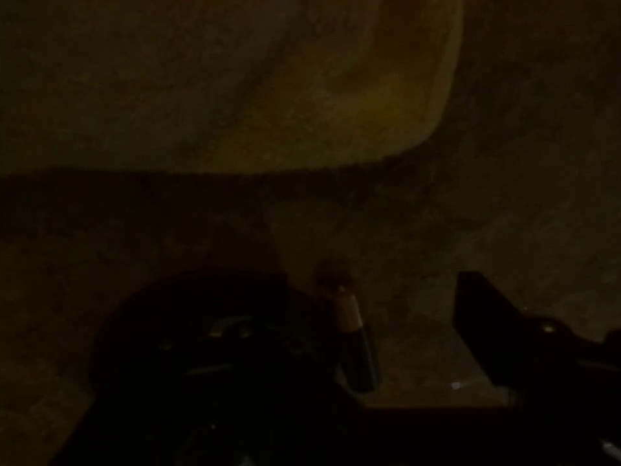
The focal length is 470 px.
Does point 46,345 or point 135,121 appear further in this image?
point 46,345

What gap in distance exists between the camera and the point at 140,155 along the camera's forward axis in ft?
0.409

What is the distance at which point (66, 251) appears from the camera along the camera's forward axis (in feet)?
0.491

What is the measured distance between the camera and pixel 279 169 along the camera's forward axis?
0.139 m

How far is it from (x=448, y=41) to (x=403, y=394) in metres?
0.146

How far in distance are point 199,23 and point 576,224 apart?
0.152m

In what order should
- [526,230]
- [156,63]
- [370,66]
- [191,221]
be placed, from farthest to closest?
1. [526,230]
2. [191,221]
3. [370,66]
4. [156,63]

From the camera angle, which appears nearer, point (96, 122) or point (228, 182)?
point (96, 122)

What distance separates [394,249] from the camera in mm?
173

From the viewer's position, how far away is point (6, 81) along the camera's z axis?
0.098m

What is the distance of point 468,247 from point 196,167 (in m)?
0.104

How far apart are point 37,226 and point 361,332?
11.6cm

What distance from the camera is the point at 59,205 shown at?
0.142 meters

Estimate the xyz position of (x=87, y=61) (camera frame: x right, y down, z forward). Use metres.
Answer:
(-0.048, -0.037, 0.101)

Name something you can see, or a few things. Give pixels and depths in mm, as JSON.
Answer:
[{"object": "crumpled off-white cloth", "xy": [259, 98], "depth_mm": 125}, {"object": "small cylinder", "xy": [354, 340], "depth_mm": 178}, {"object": "mottled brown tabletop", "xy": [582, 181], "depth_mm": 174}]

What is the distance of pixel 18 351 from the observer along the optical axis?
164 millimetres

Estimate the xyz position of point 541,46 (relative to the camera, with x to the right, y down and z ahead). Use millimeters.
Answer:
(70, -56, 148)

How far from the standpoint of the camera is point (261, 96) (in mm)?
125
